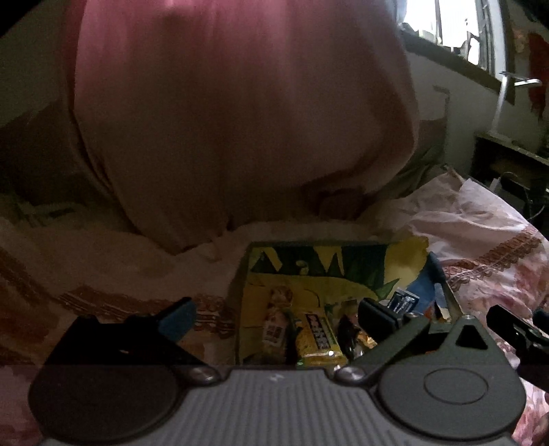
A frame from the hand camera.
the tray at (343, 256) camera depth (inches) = 18.7
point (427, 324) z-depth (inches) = 3.2
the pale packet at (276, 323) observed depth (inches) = 12.9
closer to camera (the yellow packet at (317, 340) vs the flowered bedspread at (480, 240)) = yellow packet
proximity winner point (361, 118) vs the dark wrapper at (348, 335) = dark wrapper at (348, 335)
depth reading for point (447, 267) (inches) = 16.2
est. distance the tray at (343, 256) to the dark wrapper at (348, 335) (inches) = 7.5
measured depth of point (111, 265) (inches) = 16.1
